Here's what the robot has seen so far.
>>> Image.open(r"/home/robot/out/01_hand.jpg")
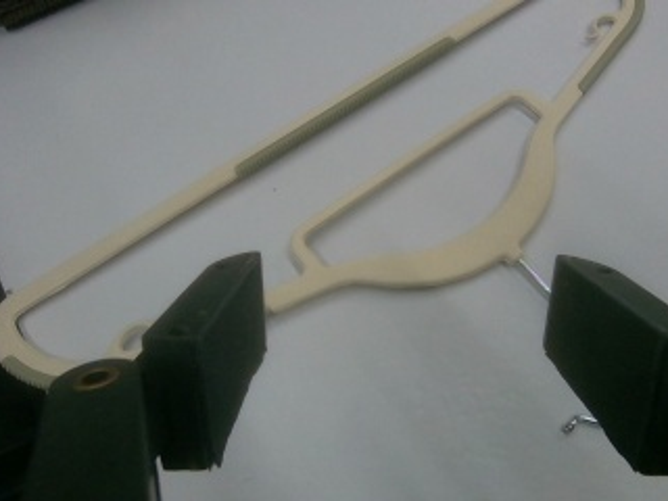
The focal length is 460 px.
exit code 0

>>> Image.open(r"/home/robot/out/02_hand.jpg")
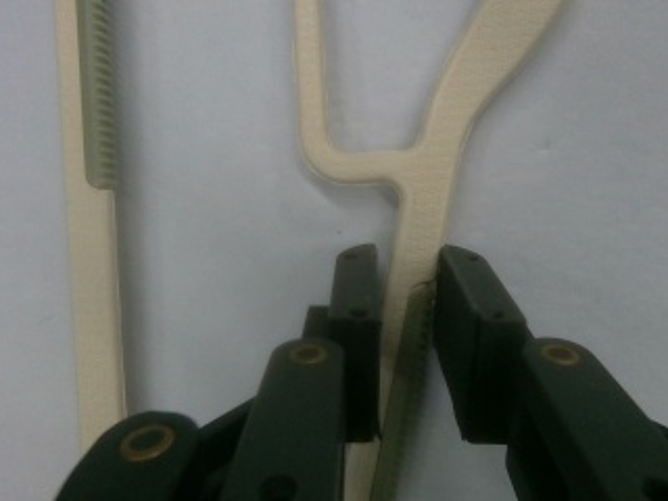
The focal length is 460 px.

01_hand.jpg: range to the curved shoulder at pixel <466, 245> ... 20.5 centimetres
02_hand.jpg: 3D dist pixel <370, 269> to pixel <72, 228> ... 7.6 centimetres
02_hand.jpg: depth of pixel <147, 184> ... 12.1 centimetres
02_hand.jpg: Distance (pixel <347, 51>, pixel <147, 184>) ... 6.1 centimetres
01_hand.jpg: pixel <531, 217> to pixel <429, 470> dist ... 11.9 centimetres
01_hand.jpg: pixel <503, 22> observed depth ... 27.3 centimetres
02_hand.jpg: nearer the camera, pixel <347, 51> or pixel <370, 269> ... Pixel <370, 269>
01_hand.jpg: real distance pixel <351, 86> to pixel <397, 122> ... 3.8 centimetres
